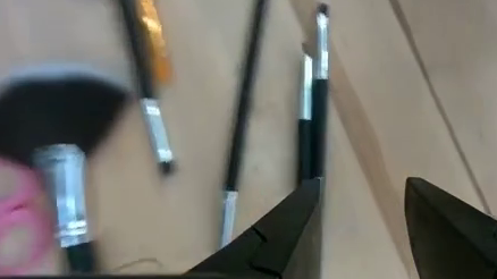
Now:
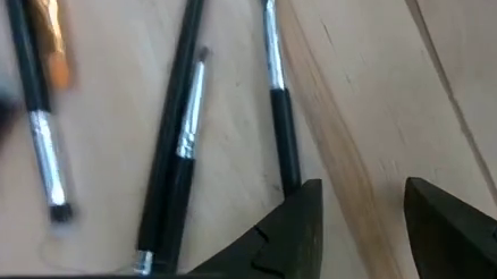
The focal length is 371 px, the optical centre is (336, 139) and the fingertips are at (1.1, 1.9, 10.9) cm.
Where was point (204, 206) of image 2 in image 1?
[268, 161]
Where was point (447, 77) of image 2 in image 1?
[428, 74]
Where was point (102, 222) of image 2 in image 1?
[196, 175]
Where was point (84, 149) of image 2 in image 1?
[180, 125]
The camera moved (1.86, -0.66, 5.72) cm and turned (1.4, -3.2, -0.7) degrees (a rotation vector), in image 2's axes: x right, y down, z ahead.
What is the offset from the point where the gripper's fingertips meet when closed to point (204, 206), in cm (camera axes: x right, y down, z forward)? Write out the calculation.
Match in image 1: (268, 161)
Lens distortion: small
Corrected for the turn = (268, 161) rotated by (-1.4, 3.2, 0.7) degrees = (289, 169)
Disparity in x = 289 − 204 = 85 px
Pixels from centre = 289 − 336 = -47 px
Depth = (focal length × move right − pixels from centre × move ahead) / disparity = (371 × 1.86 − (-47) × 5.72) / 85 = (690.06 − (-268.84)) / 85 = 958.9 / 85 = 11.3 cm
Right of the camera = (x − centre x) × depth / focal length = (204 − 336) × 11.3 / 371 = -4.0 cm
Down from the camera = (y − centre y) × depth / focal length = (206 − 139) × 11.3 / 371 = 2.0 cm
Offset = (right, down, depth) − fingertips = (-4.0, 2.0, 11.3) − (1.1, 1.9, 10.9) = (-5.1, 0.1, 0.4) cm
Between the fingers? no
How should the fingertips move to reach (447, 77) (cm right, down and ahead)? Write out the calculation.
Match in image 1: (428, 74)
Lens distortion: small
Corrected for the turn = (428, 74) rotated by (-1.4, 3.2, 0.7) degrees = (451, 84)
Disparity in y = 84 − 77 = 7 px, too small to triangulate
Estimated depth ≈ 11.4 cm
Right of the camera = (x − centre x) × depth / focal length = (447 − 336) × 11.4 / 371 = 3.4 cm
Down from the camera = (y − centre y) × depth / focal length = (77 − 139) × 11.4 / 371 = -1.9 cm
Offset = (right, down, depth) − fingertips = (3.4, -1.9, 11.4) − (1.1, 1.9, 10.9) = (2.3, -3.8, 0.5) cm
Between the fingers? no
